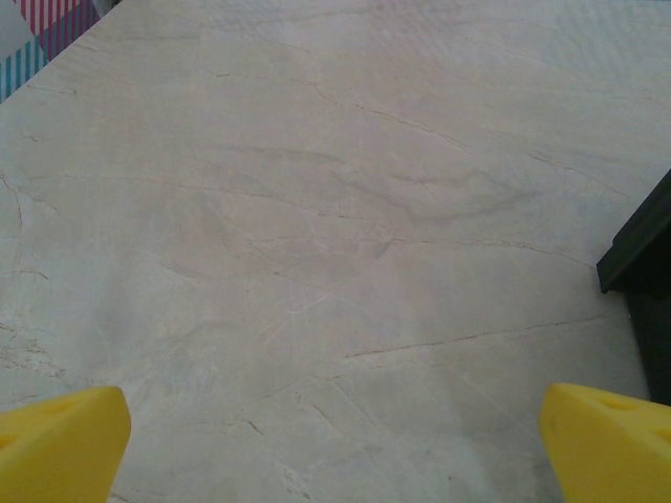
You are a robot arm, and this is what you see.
Query: What distance separates the point at (88, 447) from the camera?
Result: 8.0 centimeters
Query: I'd like to know the distance between the point at (48, 122) and the point at (88, 447).
Result: 24.5 centimeters
Query: How far back from the lens is the point at (380, 110)?
Result: 24.5 centimeters
